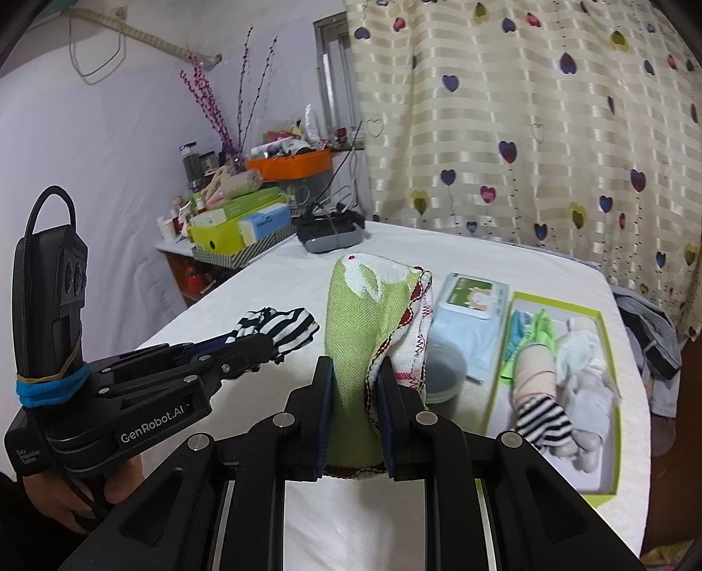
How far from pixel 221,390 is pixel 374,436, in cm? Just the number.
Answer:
27.9
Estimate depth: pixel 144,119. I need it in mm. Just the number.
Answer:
772
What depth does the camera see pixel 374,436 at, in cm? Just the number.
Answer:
10.5
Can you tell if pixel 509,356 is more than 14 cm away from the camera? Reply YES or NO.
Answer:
YES.
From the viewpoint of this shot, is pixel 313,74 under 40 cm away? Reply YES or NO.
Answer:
NO.
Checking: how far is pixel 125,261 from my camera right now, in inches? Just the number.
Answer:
35.3
